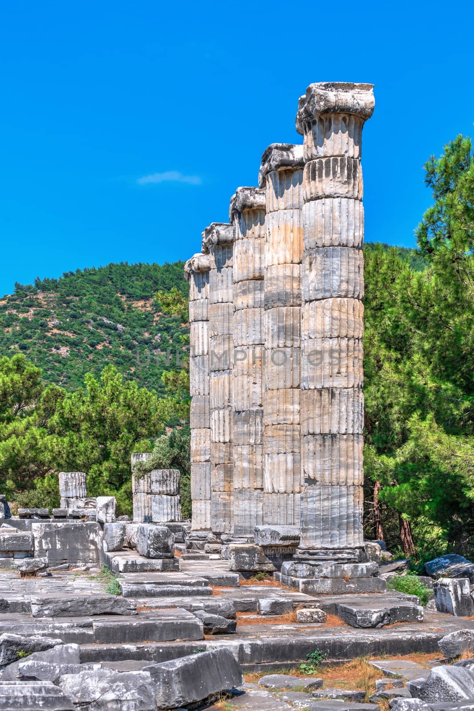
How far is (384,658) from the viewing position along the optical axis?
1137 cm

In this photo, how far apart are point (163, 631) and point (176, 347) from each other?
62698 mm

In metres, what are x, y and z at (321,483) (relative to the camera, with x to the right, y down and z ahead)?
(1.41, 2.11, 15.62)

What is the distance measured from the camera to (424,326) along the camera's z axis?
65.0 ft

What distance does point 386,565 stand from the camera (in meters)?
18.0

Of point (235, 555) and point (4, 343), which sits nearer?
point (235, 555)

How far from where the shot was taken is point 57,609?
1177cm

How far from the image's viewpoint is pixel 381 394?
23656 mm

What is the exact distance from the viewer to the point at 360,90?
16094mm

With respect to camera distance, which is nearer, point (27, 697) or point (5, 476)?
point (27, 697)

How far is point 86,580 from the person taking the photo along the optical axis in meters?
16.1

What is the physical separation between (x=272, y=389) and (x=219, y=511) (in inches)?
236

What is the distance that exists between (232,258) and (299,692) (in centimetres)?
1603

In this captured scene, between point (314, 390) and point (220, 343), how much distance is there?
9.16m

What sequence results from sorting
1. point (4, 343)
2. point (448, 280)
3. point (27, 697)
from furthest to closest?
1. point (4, 343)
2. point (448, 280)
3. point (27, 697)

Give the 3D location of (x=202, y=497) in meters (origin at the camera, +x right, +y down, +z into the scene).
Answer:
(-0.98, 3.98, 26.45)

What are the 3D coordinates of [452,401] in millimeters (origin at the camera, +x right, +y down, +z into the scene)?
(4258, 918, 18703)

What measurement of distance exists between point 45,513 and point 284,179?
1676cm

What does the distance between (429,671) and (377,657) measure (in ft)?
3.94

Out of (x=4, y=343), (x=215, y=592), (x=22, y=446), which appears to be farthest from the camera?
(x=4, y=343)

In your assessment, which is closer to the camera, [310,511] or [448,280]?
[310,511]

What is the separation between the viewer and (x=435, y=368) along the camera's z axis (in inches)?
771

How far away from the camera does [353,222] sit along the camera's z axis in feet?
52.6
